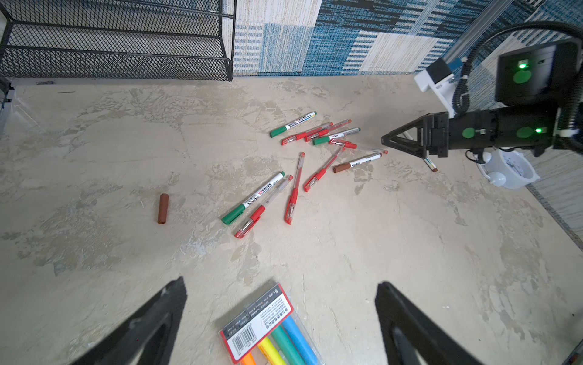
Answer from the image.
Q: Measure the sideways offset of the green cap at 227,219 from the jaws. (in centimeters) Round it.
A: left 8 cm
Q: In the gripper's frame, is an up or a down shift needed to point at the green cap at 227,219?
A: down
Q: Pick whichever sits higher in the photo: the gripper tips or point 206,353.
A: the gripper tips
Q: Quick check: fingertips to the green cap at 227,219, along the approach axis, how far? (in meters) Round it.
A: 0.20 m
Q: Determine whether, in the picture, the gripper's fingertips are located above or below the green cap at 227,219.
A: below
